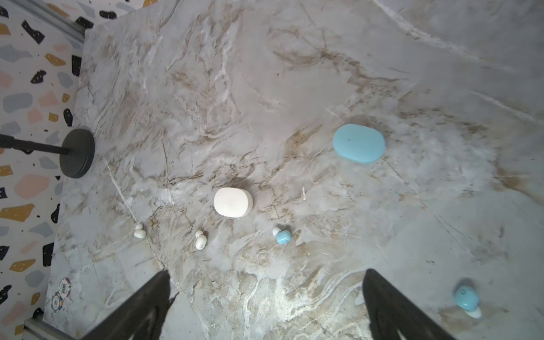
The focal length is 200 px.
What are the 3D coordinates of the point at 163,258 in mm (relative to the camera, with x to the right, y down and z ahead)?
(-198, 150, 351)

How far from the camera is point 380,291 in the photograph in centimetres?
8.3

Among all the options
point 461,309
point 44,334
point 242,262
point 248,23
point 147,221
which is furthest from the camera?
point 44,334

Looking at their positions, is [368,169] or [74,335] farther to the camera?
[74,335]

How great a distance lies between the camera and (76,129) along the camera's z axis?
0.46 m

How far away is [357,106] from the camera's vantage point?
0.27m

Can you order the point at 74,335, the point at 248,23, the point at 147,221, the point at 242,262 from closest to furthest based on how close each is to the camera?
1. the point at 242,262
2. the point at 248,23
3. the point at 147,221
4. the point at 74,335

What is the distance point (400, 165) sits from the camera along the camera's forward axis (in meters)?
0.24

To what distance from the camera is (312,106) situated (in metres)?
0.29

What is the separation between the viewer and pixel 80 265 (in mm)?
425

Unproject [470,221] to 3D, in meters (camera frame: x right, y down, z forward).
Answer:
(0.214, 0.052, 0.218)

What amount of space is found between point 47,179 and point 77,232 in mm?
192

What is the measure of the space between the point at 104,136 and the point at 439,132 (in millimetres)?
622

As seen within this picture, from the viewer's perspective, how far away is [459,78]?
0.23 meters

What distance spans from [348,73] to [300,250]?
0.24m

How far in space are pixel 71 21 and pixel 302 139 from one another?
711mm

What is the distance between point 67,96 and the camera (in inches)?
20.94

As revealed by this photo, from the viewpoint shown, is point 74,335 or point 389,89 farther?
point 74,335

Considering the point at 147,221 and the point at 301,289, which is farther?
the point at 147,221

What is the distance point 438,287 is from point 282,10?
413 mm

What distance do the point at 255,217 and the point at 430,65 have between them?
0.967 ft

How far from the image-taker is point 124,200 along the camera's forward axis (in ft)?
1.31

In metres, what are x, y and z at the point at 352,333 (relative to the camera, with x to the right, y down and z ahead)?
(0.097, 0.185, 0.241)
